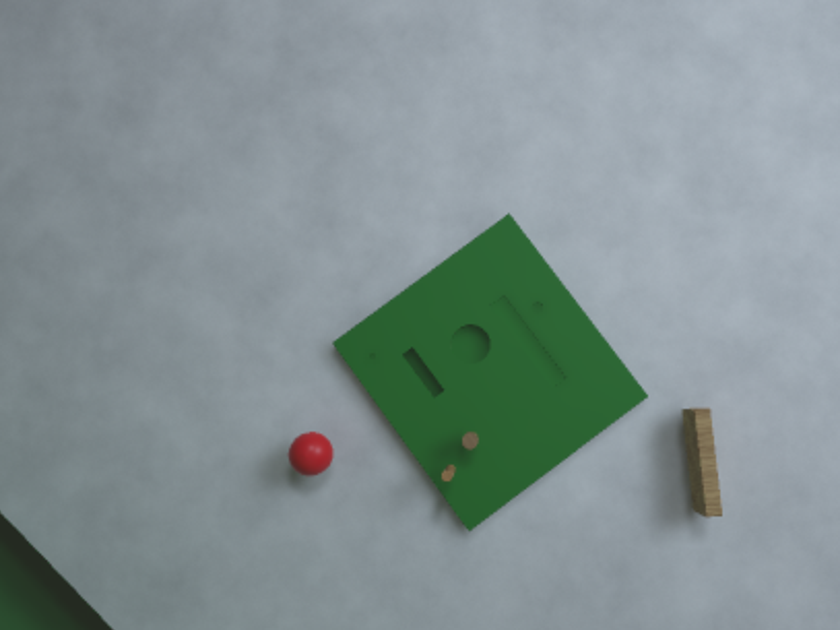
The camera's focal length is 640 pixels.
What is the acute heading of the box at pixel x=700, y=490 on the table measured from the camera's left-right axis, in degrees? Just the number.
85

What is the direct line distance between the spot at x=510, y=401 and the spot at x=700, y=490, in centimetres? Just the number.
19

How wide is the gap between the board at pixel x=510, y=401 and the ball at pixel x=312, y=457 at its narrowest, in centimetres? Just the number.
5

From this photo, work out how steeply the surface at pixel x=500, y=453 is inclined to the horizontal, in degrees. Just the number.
0

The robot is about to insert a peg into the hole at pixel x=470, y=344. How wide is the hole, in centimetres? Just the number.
4

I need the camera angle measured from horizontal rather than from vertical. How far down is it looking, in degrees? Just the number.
80

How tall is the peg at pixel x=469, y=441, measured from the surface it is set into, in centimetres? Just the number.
3

